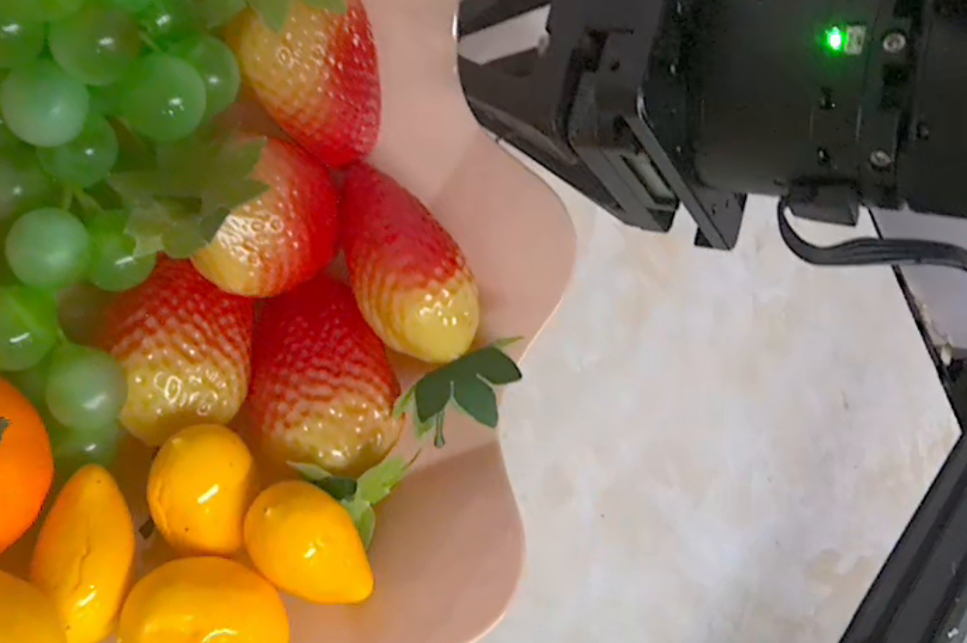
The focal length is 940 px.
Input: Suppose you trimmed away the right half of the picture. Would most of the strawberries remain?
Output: Yes
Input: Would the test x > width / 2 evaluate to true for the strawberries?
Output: No
